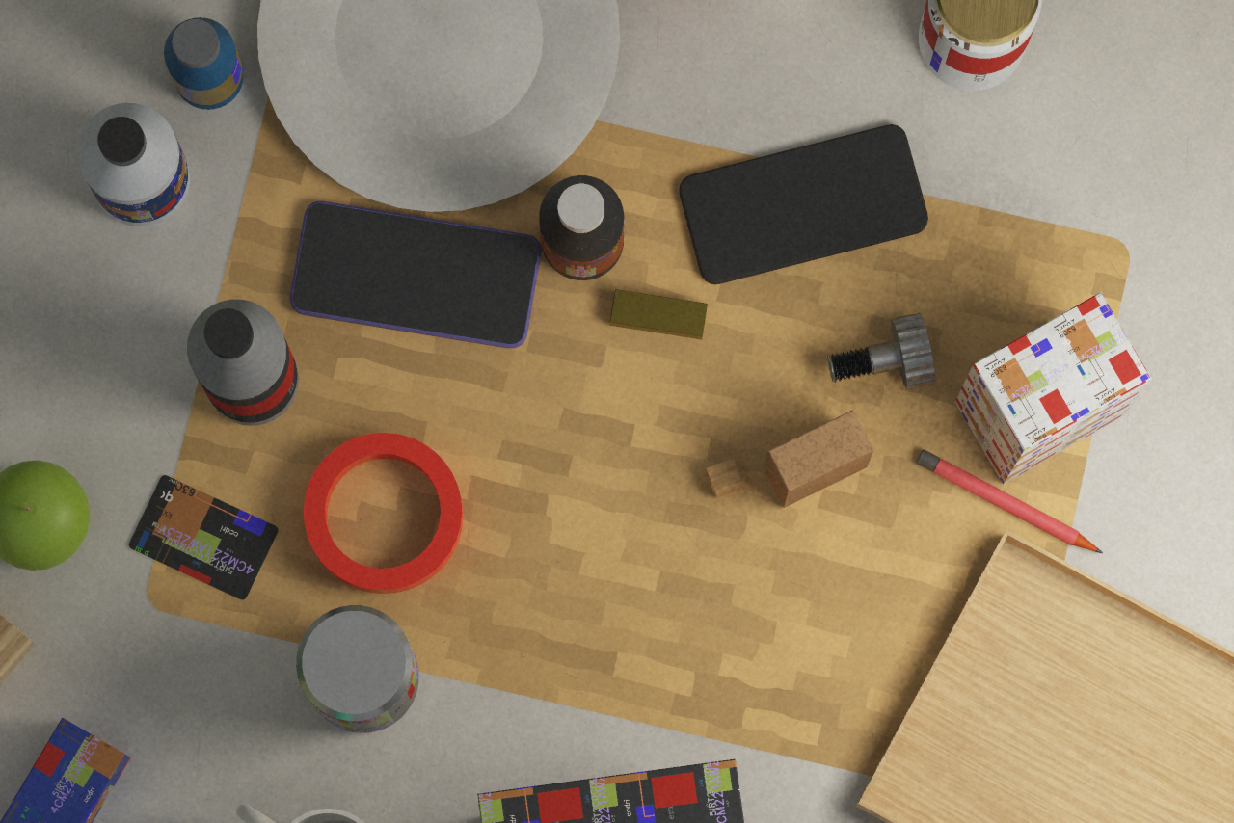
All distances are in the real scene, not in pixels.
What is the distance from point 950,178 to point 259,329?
494 mm

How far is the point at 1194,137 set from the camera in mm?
3179

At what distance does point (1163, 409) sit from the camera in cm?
315.2

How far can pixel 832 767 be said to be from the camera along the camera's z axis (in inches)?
122.77

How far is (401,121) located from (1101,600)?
564 millimetres

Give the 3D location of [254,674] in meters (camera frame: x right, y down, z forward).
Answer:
(-0.238, 0.173, 3.127)

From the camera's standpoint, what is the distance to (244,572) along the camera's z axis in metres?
3.136

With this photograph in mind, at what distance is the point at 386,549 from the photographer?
10.297 feet

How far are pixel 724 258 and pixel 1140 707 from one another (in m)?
0.405

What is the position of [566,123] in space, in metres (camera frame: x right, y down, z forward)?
(-0.034, -0.192, 3.167)

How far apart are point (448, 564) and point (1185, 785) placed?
0.505m

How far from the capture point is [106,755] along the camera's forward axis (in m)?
3.082

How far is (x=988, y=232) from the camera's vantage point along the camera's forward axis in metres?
3.169

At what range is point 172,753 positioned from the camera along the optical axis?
122.83 inches

